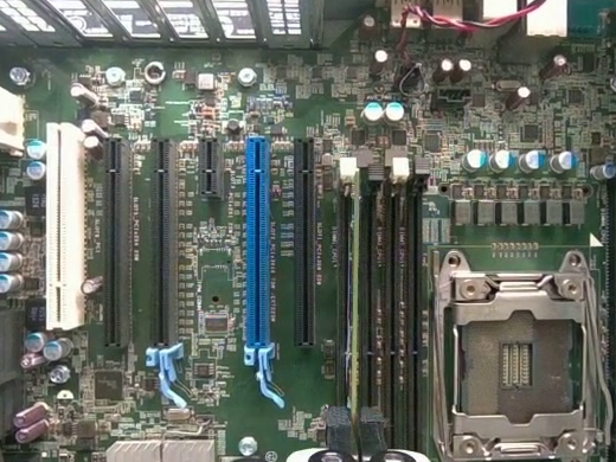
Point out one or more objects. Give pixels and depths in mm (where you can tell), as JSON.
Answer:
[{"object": "empty processor socket", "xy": [519, 361], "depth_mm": 203}, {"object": "ram", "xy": [355, 289]}]

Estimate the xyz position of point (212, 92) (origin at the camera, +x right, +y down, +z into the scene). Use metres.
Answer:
(-0.042, -0.062, 0.213)

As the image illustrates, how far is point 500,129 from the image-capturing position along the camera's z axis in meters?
0.210

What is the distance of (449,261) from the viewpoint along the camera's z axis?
0.208 metres

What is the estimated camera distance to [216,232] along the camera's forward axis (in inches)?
8.26

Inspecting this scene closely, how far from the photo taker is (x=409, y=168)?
20.8 cm

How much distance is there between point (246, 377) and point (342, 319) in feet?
0.164

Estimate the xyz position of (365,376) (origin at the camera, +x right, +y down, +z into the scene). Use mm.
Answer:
(26, 64, 204)

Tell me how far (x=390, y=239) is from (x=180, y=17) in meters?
0.125

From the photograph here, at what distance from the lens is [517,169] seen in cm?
20.9

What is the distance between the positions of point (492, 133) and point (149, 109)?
155 millimetres

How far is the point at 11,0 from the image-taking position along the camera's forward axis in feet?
0.584

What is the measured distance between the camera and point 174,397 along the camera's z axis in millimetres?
192

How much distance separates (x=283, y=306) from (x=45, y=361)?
0.104 metres

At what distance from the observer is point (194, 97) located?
21.3 centimetres
